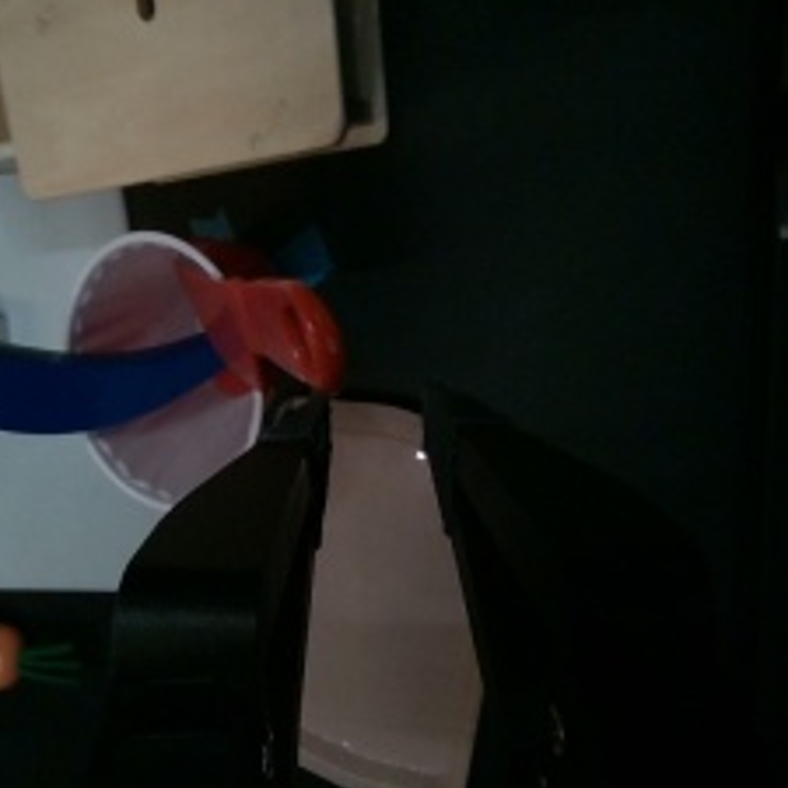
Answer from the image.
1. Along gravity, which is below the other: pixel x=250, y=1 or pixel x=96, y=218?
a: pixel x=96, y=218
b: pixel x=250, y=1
a: pixel x=96, y=218
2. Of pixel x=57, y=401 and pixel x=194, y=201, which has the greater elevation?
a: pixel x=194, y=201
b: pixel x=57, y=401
b: pixel x=57, y=401
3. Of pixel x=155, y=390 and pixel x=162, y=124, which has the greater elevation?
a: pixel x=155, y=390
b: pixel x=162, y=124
b: pixel x=162, y=124
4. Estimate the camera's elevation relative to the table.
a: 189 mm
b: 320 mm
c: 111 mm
b: 320 mm
